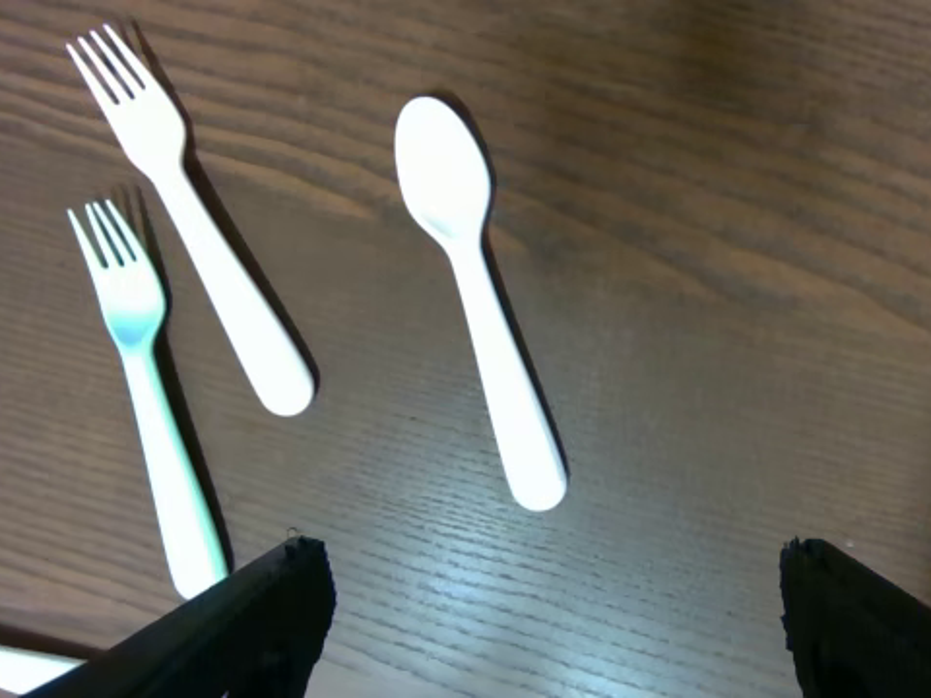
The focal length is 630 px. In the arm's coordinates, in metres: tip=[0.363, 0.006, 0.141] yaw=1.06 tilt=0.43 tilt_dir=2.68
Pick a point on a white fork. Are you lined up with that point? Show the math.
White fork: pixel (132, 99)
Going straight down, the gripper lands at: (554, 425)
Error right in the picture ≈ -0.165 m
Error up in the picture ≈ 0.124 m
Picture right, in the arm's axes = (cos(yaw), sin(yaw)) = (cos(1.06), sin(1.06)) = (0.489, 0.872)
Picture up, in the arm's axes = (-sin(yaw), cos(yaw)) = (-0.872, 0.489)
Move = error right · picture right + error up · picture up = -0.165 · (0.489, 0.872) + 0.124 · (-0.872, 0.489) = (-0.189, -0.083) m
New position = tip + move = (0.363, 0.006) + (-0.189, -0.083) = (0.174, -0.077) m
Distance to move = √((-0.189)² + (-0.083)²) = 0.206 m
Lined up (within 0.02 m)? 0.206 ≥ 0.02, so no
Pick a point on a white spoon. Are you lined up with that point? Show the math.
White spoon: pixel (443, 171)
Going straight down, the gripper lands at: (554, 425)
Error right in the picture ≈ -0.043 m
Error up in the picture ≈ 0.095 m
Picture right, in the arm's axes = (cos(yaw), sin(yaw)) = (cos(1.06), sin(1.06)) = (0.489, 0.872)
Picture up, in the arm's axes = (-sin(yaw), cos(yaw)) = (-0.872, 0.489)
Move = error right · picture right + error up · picture up = -0.043 · (0.489, 0.872) + 0.095 · (-0.872, 0.489) = (-0.104, 0.009) m
New position = tip + move = (0.363, 0.006) + (-0.104, 0.009) = (0.259, 0.015) m
Distance to move = √((-0.104)² + 0.009²) = 0.104 m
Lined up (within 0.02 m)? 0.104 ≥ 0.02, so no
